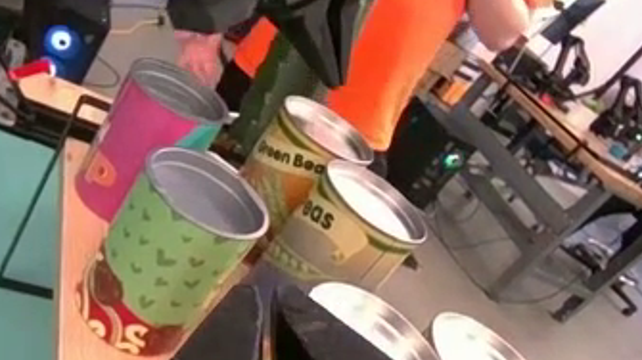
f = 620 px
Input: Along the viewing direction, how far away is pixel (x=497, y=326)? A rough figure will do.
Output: 3.1 m
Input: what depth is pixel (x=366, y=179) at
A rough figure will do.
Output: 0.4 m
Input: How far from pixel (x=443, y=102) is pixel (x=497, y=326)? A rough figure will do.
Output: 1.8 m
